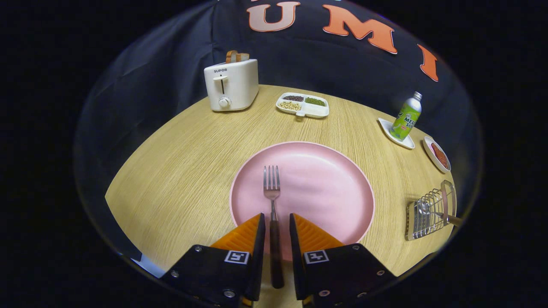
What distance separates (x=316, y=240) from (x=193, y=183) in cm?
20.4

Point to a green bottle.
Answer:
(406,117)

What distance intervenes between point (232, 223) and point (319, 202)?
0.403 feet

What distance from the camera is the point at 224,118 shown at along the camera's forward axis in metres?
0.341

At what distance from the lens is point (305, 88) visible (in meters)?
0.623

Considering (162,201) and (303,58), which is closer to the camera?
(162,201)

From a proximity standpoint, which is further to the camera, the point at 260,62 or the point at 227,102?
the point at 260,62

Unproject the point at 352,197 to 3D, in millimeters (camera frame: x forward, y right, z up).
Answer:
(184, 114, -66)

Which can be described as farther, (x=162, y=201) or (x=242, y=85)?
(x=242, y=85)

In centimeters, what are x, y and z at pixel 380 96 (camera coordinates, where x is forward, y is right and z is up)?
(48.0, 50.3, 35.5)

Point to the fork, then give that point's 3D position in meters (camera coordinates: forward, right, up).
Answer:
(272, 201), at (0.180, -0.006, -0.063)

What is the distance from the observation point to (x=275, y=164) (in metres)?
0.225

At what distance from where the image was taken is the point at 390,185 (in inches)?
8.15

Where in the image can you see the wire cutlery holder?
(429, 212)

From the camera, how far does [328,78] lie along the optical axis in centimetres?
53.2

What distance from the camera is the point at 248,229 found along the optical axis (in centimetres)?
10.8

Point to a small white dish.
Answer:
(406, 143)

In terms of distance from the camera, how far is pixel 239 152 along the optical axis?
254 millimetres

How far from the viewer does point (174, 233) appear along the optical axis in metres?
0.134

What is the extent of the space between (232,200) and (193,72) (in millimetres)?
889

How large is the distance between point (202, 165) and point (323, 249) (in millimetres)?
235

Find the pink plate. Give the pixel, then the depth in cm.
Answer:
(326, 188), 20.0 cm

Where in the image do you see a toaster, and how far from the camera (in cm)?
(231, 86), 28.7 cm
